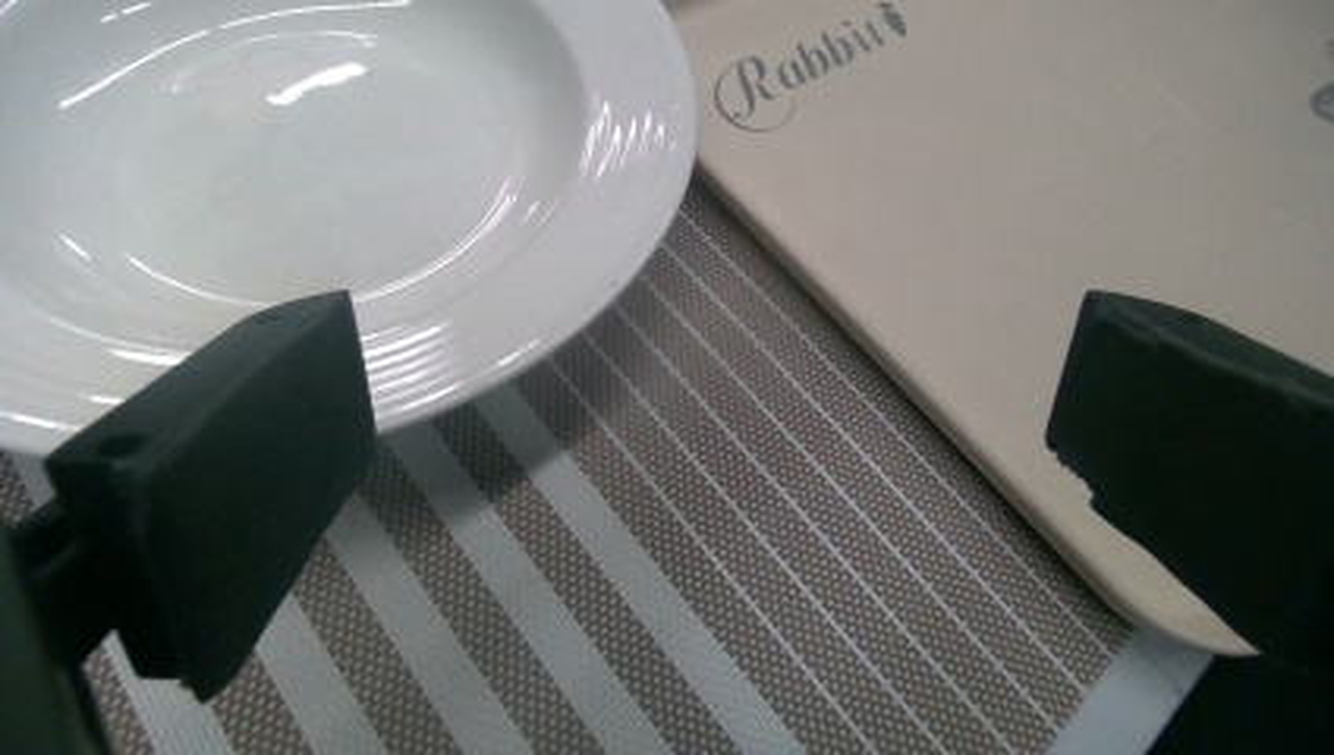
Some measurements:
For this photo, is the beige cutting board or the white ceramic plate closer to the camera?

The white ceramic plate.

